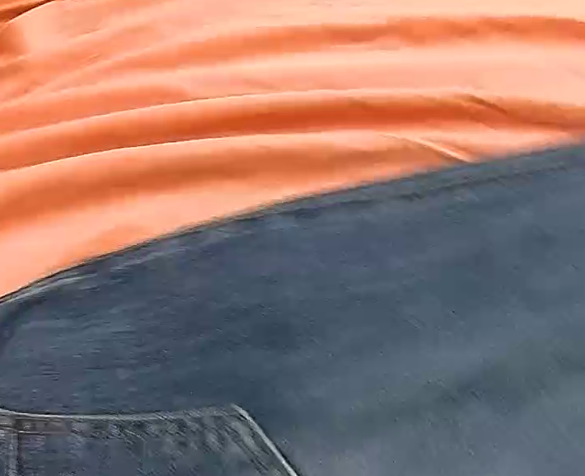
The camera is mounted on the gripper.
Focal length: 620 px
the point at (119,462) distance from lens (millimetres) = 225
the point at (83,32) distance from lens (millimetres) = 551
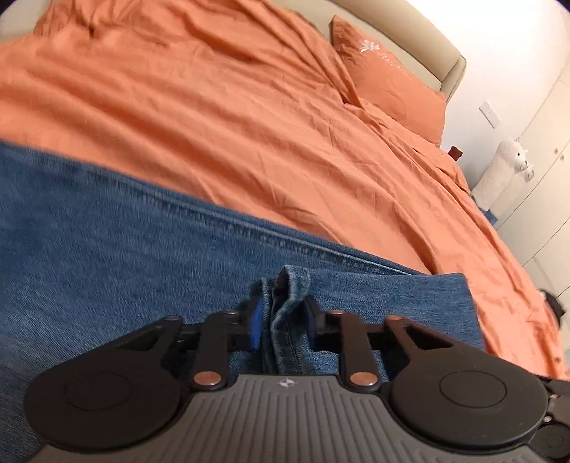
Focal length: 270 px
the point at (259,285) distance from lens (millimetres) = 158
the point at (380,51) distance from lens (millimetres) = 772
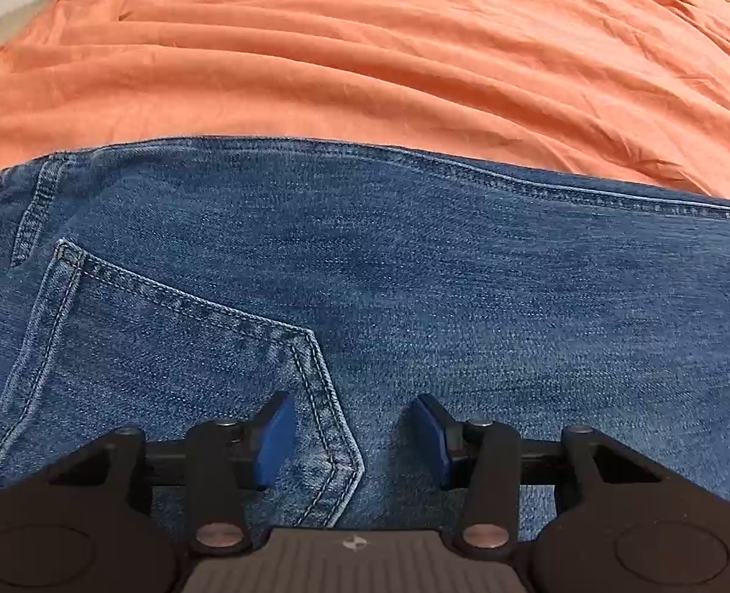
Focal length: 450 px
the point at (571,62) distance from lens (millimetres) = 304
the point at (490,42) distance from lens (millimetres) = 315
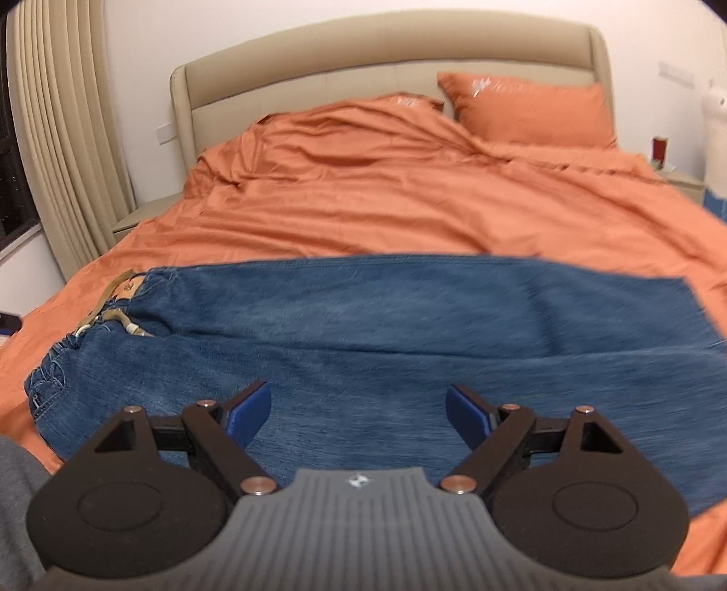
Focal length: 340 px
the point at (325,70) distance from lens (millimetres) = 1107
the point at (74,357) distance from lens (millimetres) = 320
